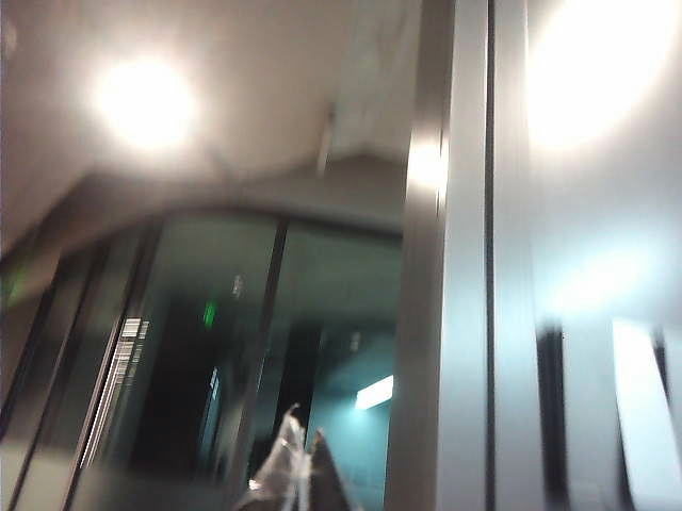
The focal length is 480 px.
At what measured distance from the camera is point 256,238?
2.939 meters

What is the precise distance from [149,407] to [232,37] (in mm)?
2010

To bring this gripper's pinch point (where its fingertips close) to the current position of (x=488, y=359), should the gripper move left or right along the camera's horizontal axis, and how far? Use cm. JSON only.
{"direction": "right", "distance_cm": 7.8}

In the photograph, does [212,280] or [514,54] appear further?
[212,280]

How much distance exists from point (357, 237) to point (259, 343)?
2.717 ft

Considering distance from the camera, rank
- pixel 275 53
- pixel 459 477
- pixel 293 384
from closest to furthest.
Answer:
pixel 459 477
pixel 275 53
pixel 293 384

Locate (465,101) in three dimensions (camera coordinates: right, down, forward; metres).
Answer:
(0.070, -0.095, 0.297)

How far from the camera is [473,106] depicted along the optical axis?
0.296 metres

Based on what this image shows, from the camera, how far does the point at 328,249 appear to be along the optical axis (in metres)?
2.910

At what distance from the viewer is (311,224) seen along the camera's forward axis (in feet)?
9.255

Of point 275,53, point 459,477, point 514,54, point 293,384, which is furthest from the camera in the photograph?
point 293,384

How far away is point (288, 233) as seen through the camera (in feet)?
9.546

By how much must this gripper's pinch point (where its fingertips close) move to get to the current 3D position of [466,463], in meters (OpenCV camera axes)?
(0.062, 0.056, 0.126)

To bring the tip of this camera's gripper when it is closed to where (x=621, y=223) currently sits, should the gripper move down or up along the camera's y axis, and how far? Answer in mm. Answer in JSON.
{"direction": "up", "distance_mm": 60}

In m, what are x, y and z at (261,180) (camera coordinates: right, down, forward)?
(-0.499, -0.432, 2.728)

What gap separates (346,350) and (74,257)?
203.1 cm

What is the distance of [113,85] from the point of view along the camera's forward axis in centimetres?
226.9

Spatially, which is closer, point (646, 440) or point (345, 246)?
point (646, 440)

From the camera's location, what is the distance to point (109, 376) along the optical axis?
2.892 m

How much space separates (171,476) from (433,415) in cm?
271.4

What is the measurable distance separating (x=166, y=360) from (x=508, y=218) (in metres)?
2.900

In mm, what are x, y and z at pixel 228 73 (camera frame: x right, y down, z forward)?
(-525, -792, 2100)

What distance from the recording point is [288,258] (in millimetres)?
2987

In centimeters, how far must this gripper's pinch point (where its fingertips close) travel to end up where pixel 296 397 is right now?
281.0

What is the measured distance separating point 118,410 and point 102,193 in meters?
1.392

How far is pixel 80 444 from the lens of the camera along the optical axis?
2.752 m

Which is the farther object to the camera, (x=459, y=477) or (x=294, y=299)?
(x=294, y=299)
